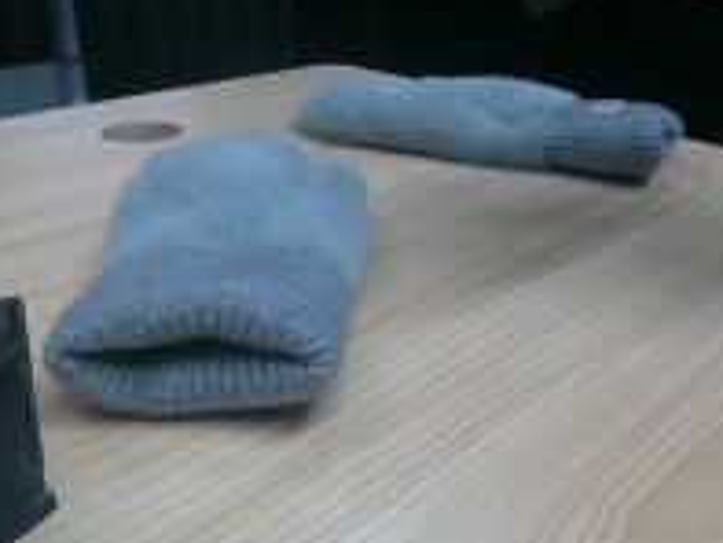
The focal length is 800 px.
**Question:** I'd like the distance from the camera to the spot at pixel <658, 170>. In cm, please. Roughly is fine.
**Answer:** 46

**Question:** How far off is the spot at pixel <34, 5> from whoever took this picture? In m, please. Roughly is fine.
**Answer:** 1.77

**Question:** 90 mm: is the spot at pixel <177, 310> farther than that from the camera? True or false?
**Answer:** true

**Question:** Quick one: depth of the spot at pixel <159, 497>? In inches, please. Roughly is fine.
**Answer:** 8

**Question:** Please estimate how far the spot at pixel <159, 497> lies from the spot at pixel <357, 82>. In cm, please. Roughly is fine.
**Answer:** 35

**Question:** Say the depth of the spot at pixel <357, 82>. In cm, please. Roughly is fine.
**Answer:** 49

